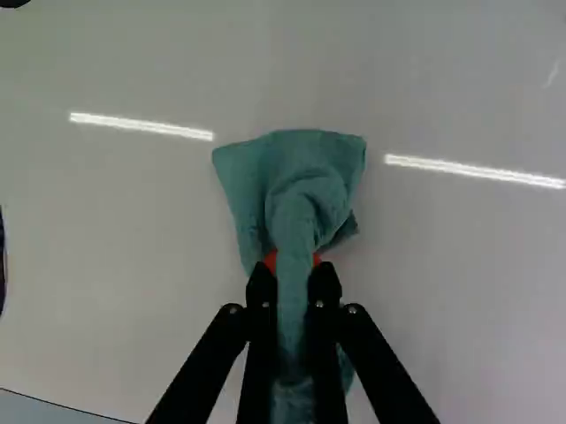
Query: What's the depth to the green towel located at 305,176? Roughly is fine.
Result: ~156 millimetres
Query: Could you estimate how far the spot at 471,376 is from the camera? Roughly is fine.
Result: ~196 millimetres
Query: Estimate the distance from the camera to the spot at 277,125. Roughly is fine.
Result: ~219 millimetres
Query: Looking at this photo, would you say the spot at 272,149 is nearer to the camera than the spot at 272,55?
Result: yes
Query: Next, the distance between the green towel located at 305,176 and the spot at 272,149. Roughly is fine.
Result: ~44 millimetres
